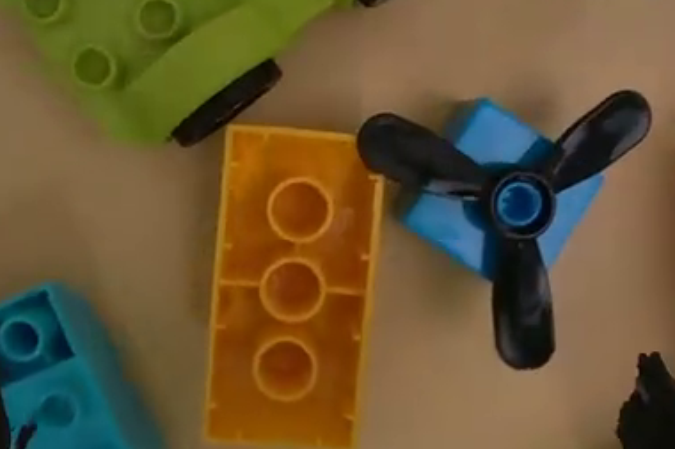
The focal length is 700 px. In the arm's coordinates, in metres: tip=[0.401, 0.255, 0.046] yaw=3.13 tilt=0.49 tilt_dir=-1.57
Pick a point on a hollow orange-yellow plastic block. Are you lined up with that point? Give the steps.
Hollow orange-yellow plastic block: at (299, 217)
Spot straight below the gripper: (313, 335)
Gap right in the picture ≈ -0.002 m
Gap up in the picture ≈ 0.025 m
Picture right, in the arm's axes = (cos(yaw), sin(yaw)) = (cos(3.13), sin(3.13)) = (-1.000, 0.012)
Picture up, in the arm's axes = (-sin(yaw), cos(yaw)) = (-0.012, -1.000)
Move = gap right × picture right + gap up × picture up = -0.002 × (-1.000, 0.012) + 0.025 × (-0.012, -1.000) = (0.002, -0.025) m
New position = tip + move = (0.401, 0.255) + (0.002, -0.025) = (0.403, 0.230) m
Length of the move = √(0.002² + (-0.025)²) = 0.025 m
Lined up (within 0.02 m)? 0.025 ≥ 0.02, so no
